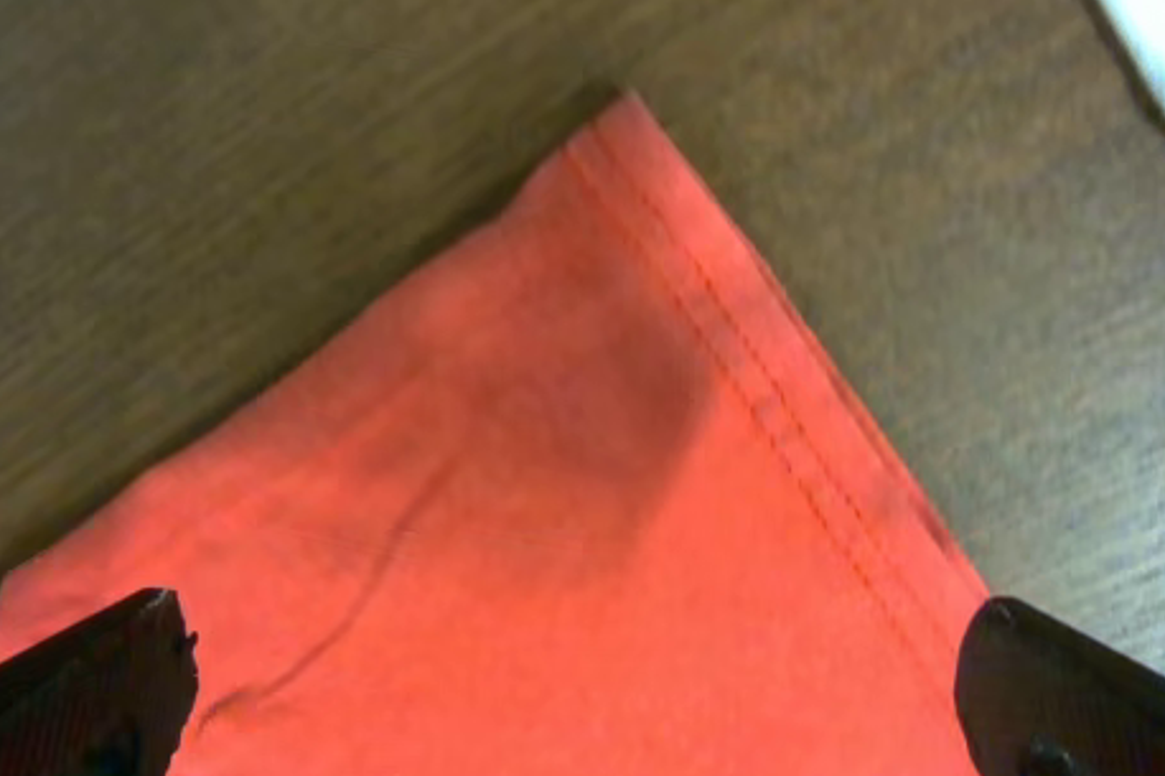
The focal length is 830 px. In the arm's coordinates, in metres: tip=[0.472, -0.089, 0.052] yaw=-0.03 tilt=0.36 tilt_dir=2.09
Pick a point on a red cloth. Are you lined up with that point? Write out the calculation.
Red cloth: pixel (558, 555)
Where the gripper would land: (638, 485)
Gap right in the picture ≈ -0.016 m
Gap up in the picture ≈ -0.015 m
Picture right, in the arm's axes = (cos(yaw), sin(yaw)) = (cos(-0.03), sin(-0.03)) = (1.000, -0.030)
Picture up, in the arm's axes = (-sin(yaw), cos(yaw)) = (0.030, 1.000)
Move = gap right * picture right + gap up * picture up = -0.016 * (1.000, -0.030) + (-0.015) * (0.030, 1.000) = (-0.016, -0.015) m
Target = tip + move = (0.472, -0.089) + (-0.016, -0.015) = (0.456, -0.104) m
Length of the move = sqrt((-0.016)^2 + (-0.015)^2) = 0.022 m
Lined up (within 0.02 m)? 0.022 >= 0.02, so no
